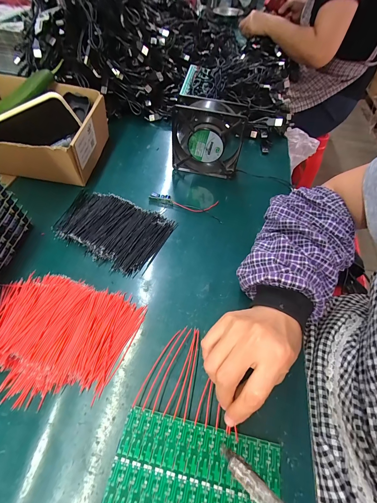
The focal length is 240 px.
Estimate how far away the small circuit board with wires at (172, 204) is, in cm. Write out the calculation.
Edge pixels: (148, 197), (217, 205)
Real size ≈ 12.1 cm
Apparent size = √((217 - 148)² + (205 - 197)²) = 69 px
Distance = focal length × real size / apparent size = 240 × 12.1 / 69 = 42.1 cm
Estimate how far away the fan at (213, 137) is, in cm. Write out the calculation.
Edge pixels: (209, 99), (209, 176)
Real size ≈ 13.8 cm
Apparent size = 176 - 99 = 77 px
Distance = focal length × real size / apparent size = 240 × 13.8 / 77 = 43.0 cm
